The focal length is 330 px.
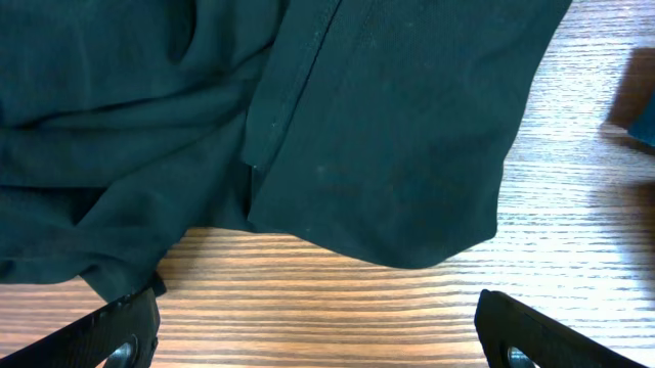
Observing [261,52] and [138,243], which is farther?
[138,243]

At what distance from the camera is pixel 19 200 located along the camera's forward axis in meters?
0.173

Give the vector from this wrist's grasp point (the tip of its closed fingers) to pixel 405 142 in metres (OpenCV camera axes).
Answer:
(0.041, -0.055, 0.069)

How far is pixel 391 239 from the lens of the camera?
178mm

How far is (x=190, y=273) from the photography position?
0.772 feet

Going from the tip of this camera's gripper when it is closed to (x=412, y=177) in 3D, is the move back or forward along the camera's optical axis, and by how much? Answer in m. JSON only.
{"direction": "forward", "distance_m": 0.074}

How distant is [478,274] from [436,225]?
0.249ft

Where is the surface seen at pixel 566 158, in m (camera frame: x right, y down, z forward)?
(0.141, -0.014, 0.192)

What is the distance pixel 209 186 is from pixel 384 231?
96 mm

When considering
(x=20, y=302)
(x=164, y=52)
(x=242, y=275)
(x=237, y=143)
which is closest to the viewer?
(x=164, y=52)

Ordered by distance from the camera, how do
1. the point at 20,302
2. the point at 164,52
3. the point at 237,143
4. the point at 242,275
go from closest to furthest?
the point at 164,52, the point at 237,143, the point at 242,275, the point at 20,302

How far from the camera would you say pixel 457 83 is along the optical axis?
145mm

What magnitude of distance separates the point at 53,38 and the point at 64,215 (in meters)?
0.090

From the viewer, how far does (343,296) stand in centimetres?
23.2

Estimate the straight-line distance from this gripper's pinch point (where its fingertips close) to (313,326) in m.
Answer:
0.163

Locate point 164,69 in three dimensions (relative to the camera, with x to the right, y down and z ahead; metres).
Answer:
(-0.074, -0.053, 0.153)

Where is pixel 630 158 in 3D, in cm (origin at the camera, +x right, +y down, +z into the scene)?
(17.6, -1.4, 18.9)

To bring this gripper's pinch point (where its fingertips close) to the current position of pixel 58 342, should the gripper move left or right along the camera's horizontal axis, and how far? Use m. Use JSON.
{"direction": "left", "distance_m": 0.049}

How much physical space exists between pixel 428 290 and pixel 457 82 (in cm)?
14.3

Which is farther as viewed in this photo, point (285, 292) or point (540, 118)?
point (285, 292)

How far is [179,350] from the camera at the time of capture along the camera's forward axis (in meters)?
0.258

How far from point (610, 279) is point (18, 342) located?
0.443 meters

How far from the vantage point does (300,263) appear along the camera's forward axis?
0.742ft

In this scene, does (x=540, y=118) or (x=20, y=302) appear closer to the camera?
(x=540, y=118)

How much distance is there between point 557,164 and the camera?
19.3 cm

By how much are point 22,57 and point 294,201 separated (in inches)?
6.35

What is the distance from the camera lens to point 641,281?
8.34 inches
